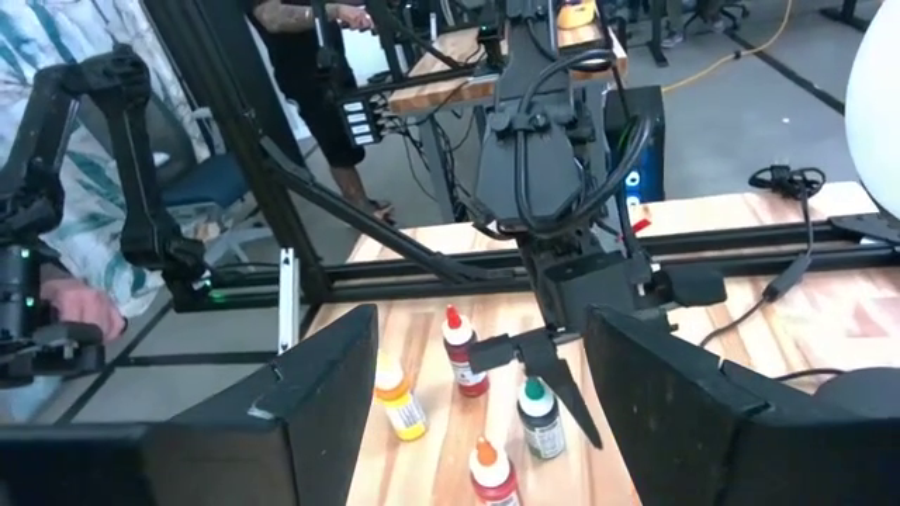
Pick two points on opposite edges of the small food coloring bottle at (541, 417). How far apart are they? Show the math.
True size: about 3.2 cm
Endpoints: (522, 422), (559, 413)
Size in pixels = sqrt((559 - 522)^2 + (422 - 413)^2) = 38 px
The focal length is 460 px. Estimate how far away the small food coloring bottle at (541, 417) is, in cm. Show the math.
Depth = focal length * true size / size in pixels = 460 * 3.2 / 38 = 38.7 cm
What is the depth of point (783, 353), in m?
0.45
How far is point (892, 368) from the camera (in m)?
0.38
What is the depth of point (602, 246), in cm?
32.0
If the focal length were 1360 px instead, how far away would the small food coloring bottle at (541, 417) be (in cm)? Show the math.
Depth = focal length * true size / size in pixels = 1360 * 3.2 / 38 = 114.5 cm
